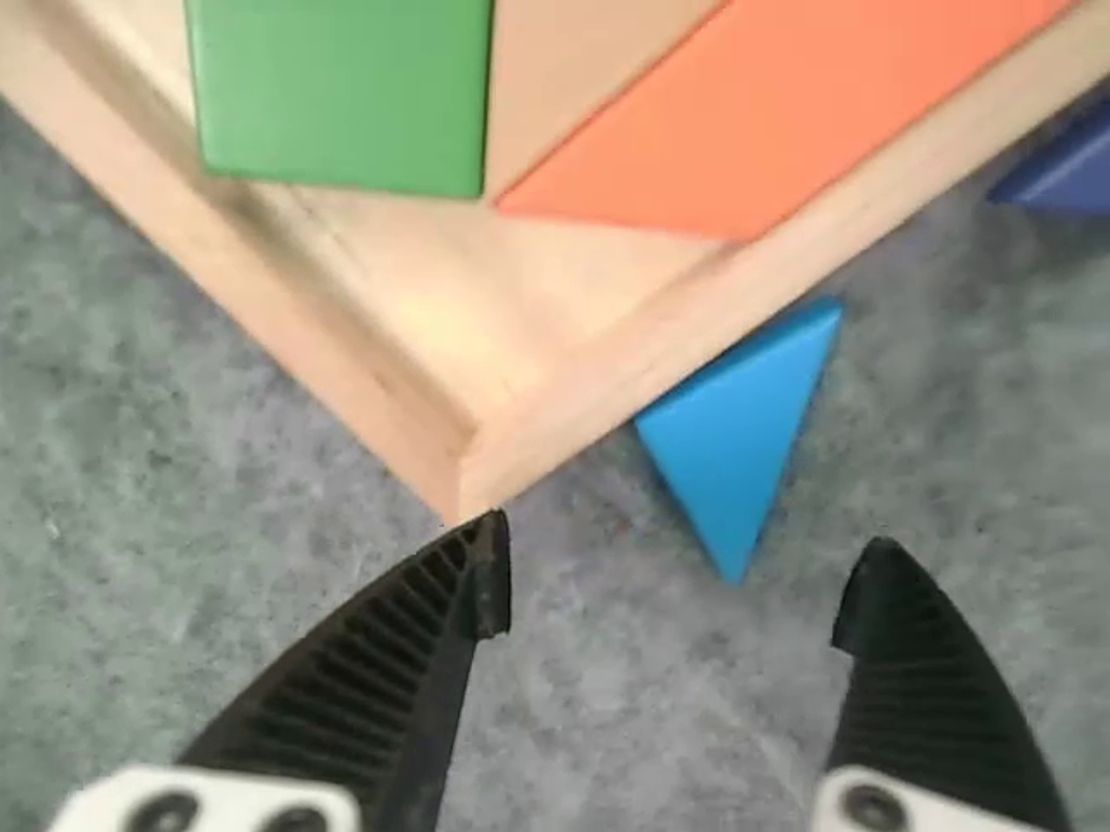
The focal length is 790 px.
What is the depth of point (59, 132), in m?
0.104
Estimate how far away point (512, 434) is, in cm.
12.6
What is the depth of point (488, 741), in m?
0.167
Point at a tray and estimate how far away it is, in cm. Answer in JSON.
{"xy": [574, 371], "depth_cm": 12.5}
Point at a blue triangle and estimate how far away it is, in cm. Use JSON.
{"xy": [737, 425], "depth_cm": 12.5}
